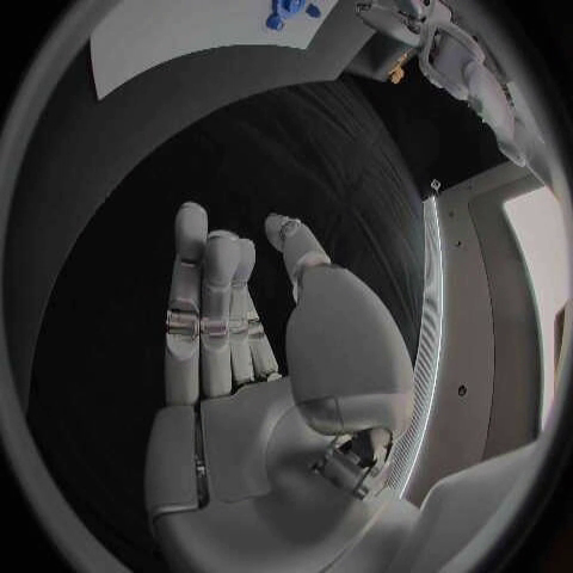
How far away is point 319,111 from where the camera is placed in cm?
97.5
